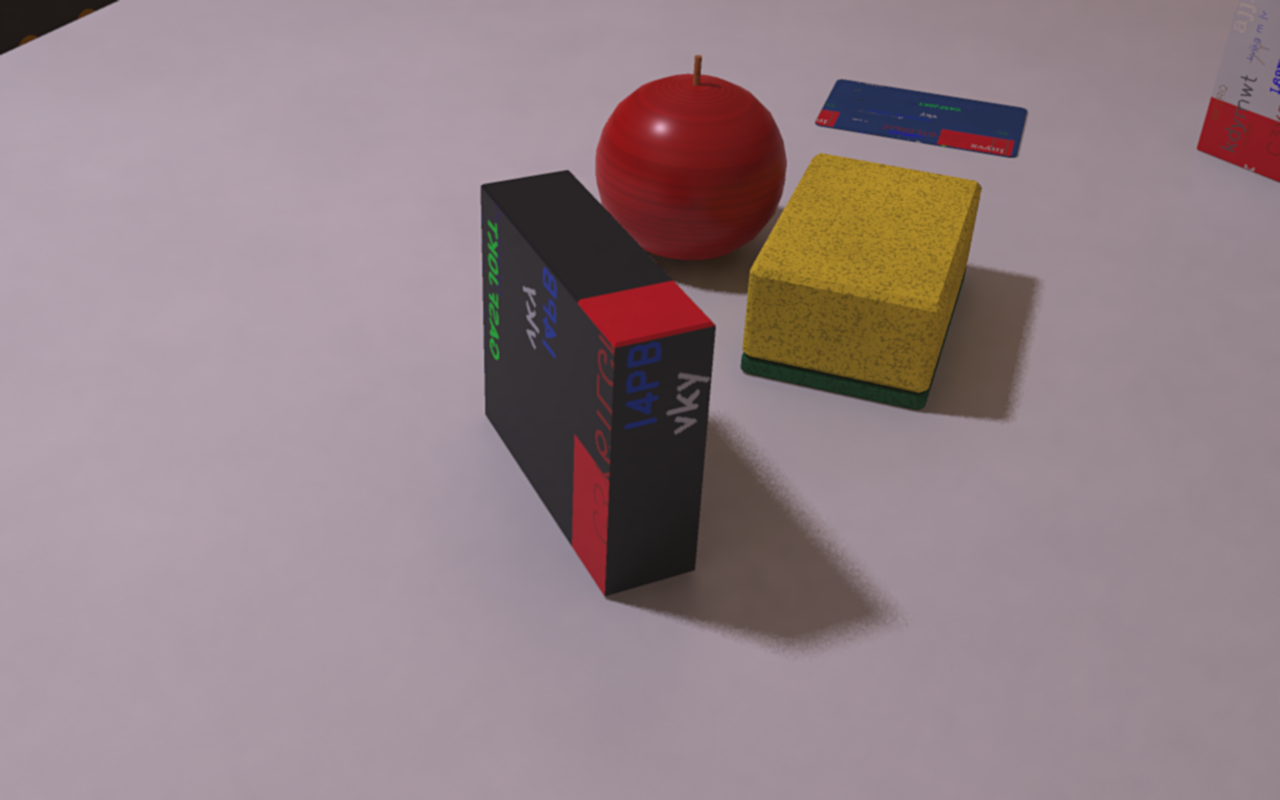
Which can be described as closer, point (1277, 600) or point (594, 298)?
point (594, 298)

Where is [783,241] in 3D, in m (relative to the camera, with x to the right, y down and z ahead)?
(0.045, -0.050, 0.460)

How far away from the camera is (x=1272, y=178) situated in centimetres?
60.1

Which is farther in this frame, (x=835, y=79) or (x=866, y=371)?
(x=835, y=79)

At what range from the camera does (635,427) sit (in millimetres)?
350

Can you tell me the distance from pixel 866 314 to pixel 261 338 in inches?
7.59

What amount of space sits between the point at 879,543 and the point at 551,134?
0.276m

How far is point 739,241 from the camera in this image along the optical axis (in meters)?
0.507

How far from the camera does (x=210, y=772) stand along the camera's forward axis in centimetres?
32.6

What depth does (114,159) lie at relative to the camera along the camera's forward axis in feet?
1.877

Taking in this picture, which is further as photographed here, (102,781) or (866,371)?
(866,371)

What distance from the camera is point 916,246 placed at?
461mm

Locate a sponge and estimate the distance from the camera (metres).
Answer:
[860,280], 0.442 metres

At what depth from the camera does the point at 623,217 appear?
1.652 feet

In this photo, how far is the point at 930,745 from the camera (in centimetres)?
34.2

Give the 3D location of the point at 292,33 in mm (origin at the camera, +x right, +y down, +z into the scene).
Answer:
(-163, -172, 688)

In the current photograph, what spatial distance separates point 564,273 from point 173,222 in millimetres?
233

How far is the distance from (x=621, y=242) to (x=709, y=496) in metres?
0.083
